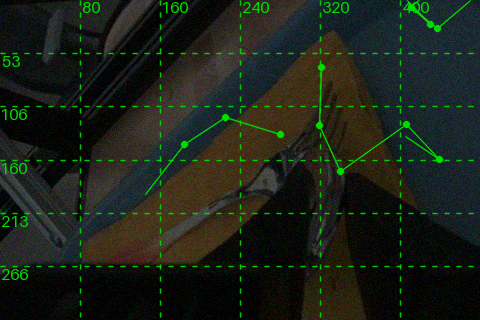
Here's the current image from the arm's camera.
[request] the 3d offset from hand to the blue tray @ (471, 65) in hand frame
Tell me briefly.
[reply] I'd say 5.5 cm to the right, 2.9 cm up and 3.7 cm forward.
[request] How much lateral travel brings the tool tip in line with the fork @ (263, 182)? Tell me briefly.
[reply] Looks like 2.2 cm to the left.
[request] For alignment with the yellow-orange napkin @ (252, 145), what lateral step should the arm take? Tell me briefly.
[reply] Maybe 2.8 cm to the left.
